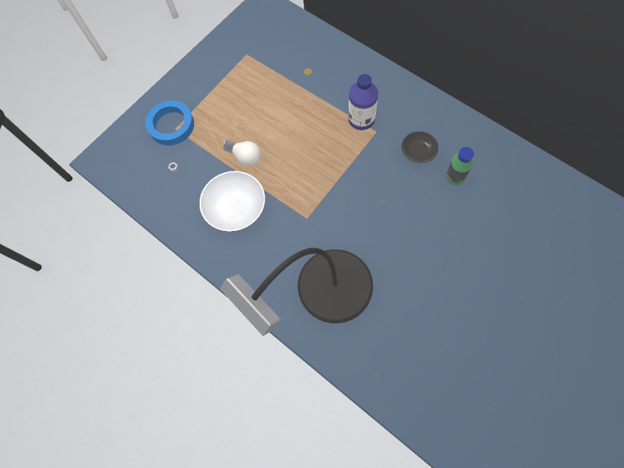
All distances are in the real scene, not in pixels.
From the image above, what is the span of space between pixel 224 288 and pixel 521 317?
0.624m

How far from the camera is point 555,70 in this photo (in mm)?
1128

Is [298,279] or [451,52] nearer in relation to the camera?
[298,279]

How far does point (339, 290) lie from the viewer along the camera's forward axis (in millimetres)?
990

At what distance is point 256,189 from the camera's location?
1080mm

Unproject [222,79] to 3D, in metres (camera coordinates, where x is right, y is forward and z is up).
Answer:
(-0.222, 1.212, 0.384)

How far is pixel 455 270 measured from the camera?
3.318ft

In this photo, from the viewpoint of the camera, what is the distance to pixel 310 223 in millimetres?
1065

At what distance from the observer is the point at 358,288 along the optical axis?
0.990 meters

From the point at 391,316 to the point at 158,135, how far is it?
67.1cm

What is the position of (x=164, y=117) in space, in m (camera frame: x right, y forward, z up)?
(-0.359, 1.183, 0.283)

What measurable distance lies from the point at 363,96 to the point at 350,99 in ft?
0.111

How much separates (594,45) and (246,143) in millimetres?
764

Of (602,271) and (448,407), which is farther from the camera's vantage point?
(602,271)

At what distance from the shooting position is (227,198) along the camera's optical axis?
1092 mm

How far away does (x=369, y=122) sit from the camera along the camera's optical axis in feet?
3.673

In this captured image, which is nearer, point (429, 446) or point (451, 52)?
point (429, 446)
